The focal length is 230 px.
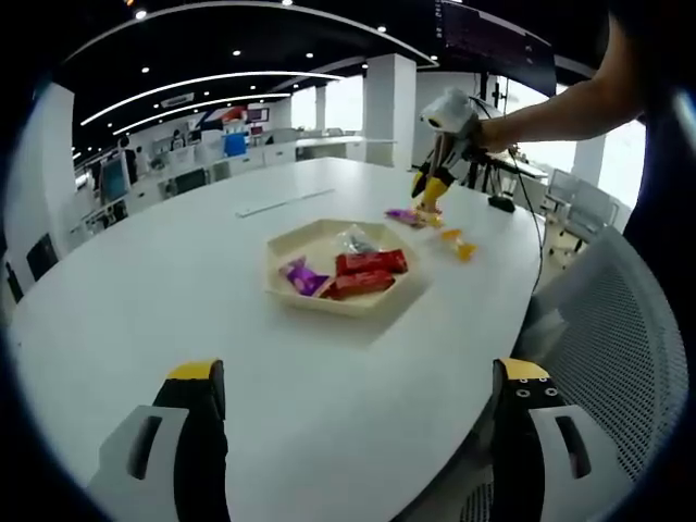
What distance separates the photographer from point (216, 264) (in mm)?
335

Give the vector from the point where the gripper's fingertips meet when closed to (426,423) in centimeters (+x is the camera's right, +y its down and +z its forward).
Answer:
(6.0, 8.1, 2.5)

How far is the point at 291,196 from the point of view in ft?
2.042

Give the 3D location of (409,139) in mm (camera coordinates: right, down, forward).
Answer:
(1062, -2512, 4091)

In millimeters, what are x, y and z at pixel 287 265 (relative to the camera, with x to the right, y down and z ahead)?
(-92, 3, 298)

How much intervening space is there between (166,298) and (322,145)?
117.34 inches

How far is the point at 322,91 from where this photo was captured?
4.954 metres

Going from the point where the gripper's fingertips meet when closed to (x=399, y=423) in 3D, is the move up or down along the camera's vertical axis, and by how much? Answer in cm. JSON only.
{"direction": "down", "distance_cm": 7.9}

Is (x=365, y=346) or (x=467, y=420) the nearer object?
(x=467, y=420)

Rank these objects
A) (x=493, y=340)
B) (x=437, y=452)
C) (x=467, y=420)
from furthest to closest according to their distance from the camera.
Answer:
(x=493, y=340), (x=467, y=420), (x=437, y=452)

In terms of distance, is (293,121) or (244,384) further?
(293,121)

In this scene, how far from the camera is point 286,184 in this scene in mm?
739

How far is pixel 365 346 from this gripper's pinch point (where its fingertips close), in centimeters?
10.3

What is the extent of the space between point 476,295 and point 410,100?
473.8 cm

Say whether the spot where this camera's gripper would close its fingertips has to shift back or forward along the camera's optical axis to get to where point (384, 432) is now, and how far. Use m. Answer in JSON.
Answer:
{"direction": "forward", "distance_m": 0.021}

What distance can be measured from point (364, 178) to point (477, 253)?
1.826 ft

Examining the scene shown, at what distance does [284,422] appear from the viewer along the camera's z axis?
0.148 m

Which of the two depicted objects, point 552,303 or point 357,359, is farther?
point 552,303

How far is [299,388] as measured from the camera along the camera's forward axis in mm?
178

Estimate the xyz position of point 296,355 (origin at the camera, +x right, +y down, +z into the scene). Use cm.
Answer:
(-6.0, 8.9, 20.8)

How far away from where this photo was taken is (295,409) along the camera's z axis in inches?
6.30

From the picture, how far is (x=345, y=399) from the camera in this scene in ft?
0.561

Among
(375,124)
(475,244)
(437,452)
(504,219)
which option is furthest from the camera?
(375,124)

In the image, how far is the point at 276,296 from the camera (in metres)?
0.249

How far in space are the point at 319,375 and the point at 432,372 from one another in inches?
4.16

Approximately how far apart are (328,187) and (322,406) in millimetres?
645

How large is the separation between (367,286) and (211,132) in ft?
8.495
